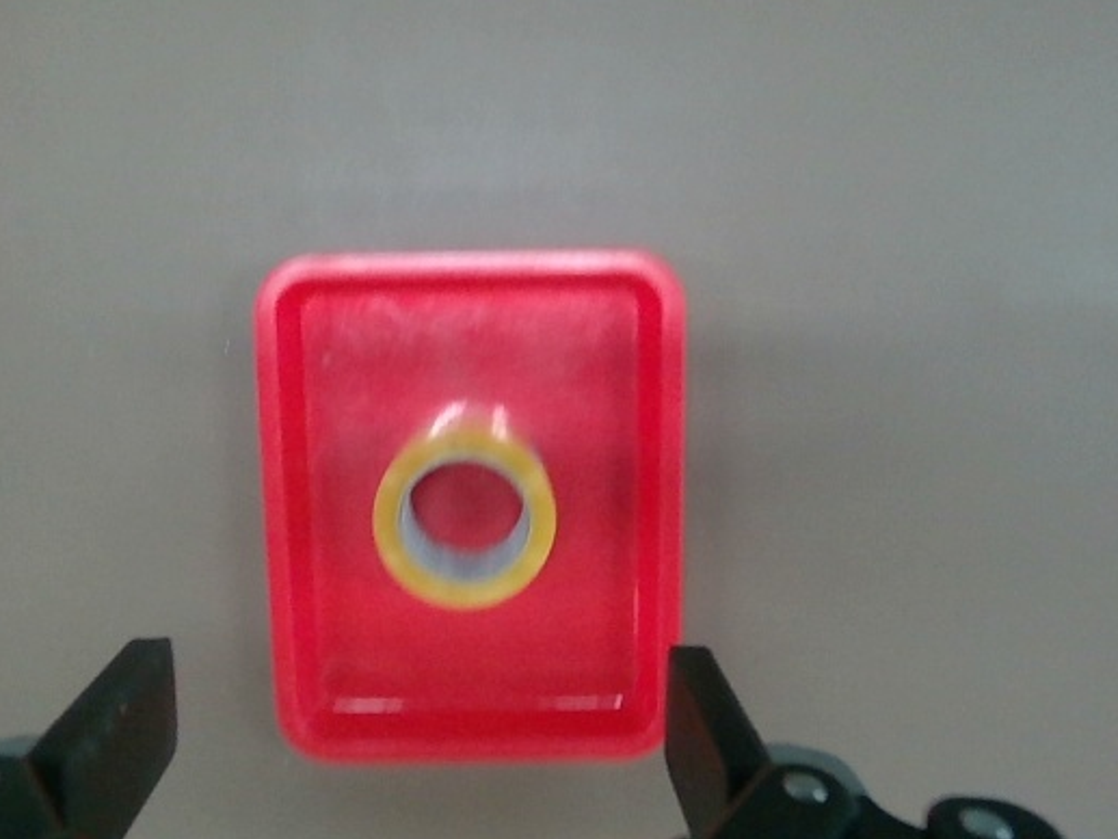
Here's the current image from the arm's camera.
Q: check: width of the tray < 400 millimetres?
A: Yes.
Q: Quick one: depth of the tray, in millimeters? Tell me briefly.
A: Its depth is about 559 millimetres.
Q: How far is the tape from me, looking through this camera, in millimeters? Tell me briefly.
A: The tape sits about 561 millimetres away.
